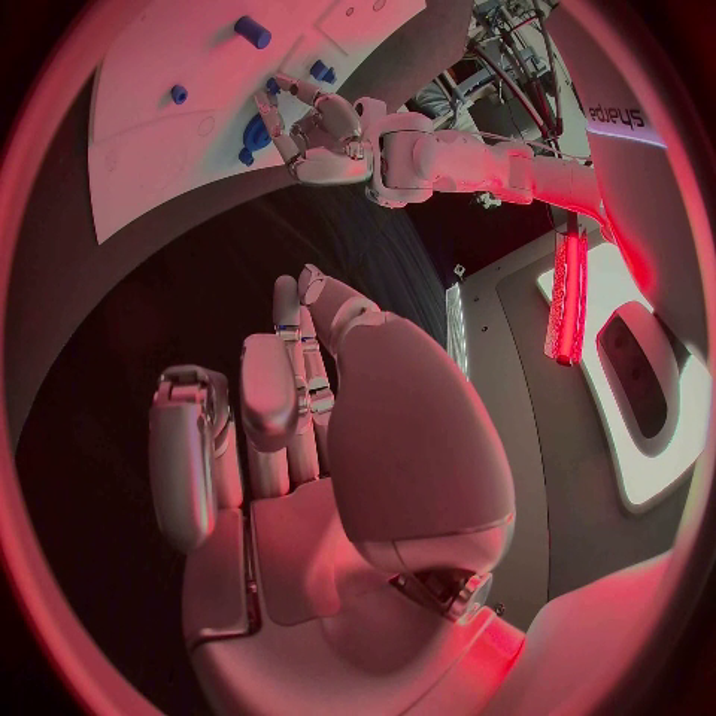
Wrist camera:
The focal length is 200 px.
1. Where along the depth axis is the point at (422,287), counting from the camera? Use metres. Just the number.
1.83
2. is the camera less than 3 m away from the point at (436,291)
Yes.
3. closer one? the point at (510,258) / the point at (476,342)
point at (476,342)
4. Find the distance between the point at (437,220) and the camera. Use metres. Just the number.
2.11
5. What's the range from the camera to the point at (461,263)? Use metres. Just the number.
2.35
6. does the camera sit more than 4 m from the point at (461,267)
No.
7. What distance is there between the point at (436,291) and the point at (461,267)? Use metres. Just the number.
0.62
